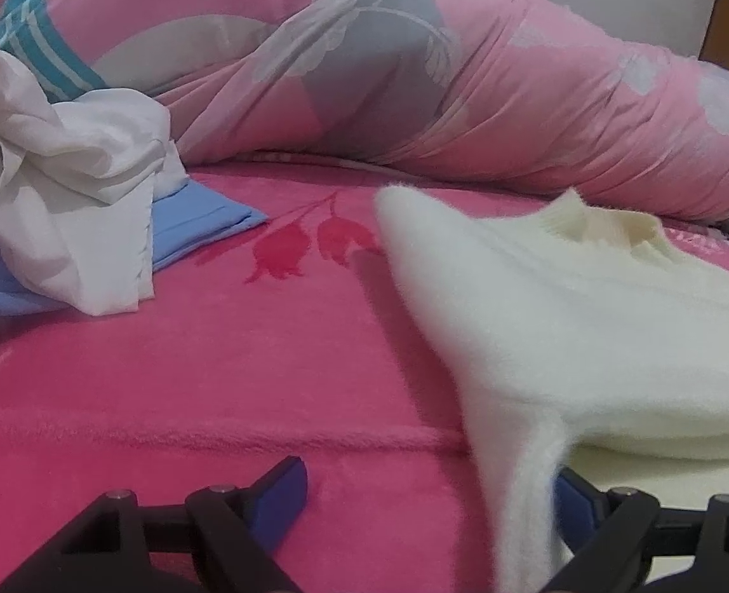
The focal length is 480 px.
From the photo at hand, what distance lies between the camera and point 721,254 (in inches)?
19.49

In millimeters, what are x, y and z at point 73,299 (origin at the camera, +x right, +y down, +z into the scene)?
(-147, -3, 207)

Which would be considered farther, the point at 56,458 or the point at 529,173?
the point at 529,173

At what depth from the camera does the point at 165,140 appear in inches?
13.38

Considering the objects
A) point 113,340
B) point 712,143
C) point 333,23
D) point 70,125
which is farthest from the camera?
point 712,143

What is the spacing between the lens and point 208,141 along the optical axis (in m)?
0.391

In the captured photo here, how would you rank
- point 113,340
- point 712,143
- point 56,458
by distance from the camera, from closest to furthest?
point 56,458 → point 113,340 → point 712,143

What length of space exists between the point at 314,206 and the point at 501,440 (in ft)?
0.869

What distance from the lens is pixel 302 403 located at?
18.7 cm

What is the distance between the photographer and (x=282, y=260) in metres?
0.290

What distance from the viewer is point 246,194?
1.211ft

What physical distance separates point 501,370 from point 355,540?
76 millimetres

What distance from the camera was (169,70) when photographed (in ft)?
1.210

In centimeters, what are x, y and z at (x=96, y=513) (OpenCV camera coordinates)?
(-5.8, 4.3, 8.1)

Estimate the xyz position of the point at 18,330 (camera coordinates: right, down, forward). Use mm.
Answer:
(-176, 10, 193)

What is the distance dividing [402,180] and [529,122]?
0.436 ft

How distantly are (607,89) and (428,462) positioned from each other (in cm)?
42.8

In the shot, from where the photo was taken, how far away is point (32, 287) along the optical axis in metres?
0.192

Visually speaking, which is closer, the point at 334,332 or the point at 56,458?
the point at 56,458

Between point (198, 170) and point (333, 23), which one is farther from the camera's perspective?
point (198, 170)

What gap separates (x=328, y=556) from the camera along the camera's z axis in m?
0.129

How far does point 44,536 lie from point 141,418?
6.2cm

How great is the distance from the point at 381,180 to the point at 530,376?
1.046 ft
